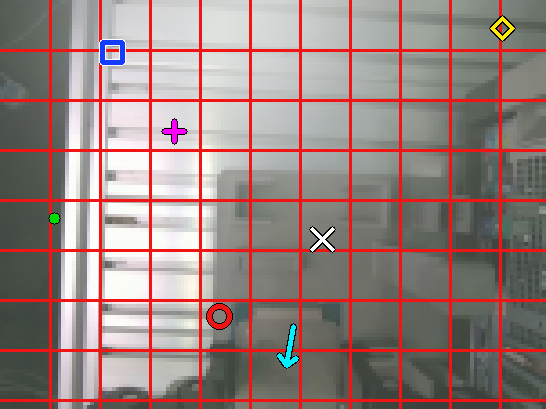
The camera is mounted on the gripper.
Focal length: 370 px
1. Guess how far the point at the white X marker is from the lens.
~33.3 cm
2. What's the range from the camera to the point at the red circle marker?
~32.7 cm
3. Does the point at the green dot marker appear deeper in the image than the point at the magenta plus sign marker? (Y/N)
Y
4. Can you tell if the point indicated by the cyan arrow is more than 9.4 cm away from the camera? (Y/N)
Y
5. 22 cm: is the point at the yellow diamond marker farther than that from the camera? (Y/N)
Y
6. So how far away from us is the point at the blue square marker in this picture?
~33.2 cm
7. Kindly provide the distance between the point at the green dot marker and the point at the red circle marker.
~99.8 cm
